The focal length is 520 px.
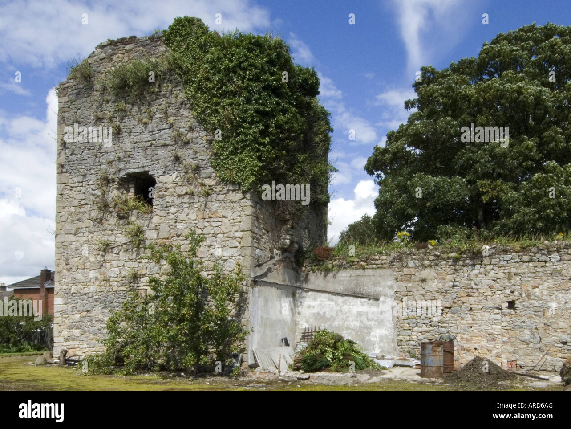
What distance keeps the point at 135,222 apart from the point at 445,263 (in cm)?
790

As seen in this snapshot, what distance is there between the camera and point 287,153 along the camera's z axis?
43.4 ft

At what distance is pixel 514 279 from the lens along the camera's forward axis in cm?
1223

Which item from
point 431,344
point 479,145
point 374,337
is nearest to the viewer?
point 431,344

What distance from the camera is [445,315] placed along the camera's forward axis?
12.7 metres

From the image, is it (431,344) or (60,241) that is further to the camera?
(60,241)

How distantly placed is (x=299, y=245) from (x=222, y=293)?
142 inches

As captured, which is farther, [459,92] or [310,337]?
[459,92]

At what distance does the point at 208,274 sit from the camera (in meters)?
12.3

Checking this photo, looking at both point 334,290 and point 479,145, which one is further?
point 479,145

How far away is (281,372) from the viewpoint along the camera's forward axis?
38.3 ft

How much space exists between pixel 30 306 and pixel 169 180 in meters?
20.0

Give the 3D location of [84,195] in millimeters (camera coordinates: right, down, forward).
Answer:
(-5447, -518, 14111)

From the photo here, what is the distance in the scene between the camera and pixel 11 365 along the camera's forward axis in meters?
14.5

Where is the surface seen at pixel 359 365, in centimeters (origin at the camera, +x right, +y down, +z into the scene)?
(169, 342, 1185)

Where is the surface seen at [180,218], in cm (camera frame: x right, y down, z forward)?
(-260, 10, 1282)

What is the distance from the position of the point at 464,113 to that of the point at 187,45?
10164 mm

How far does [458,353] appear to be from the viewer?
1246 centimetres

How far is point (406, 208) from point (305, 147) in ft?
20.0

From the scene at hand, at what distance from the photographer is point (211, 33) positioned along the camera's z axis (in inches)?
517

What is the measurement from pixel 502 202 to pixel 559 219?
1738mm

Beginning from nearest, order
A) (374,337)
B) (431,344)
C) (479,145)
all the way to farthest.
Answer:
(431,344) < (374,337) < (479,145)

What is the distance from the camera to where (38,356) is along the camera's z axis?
14226 mm
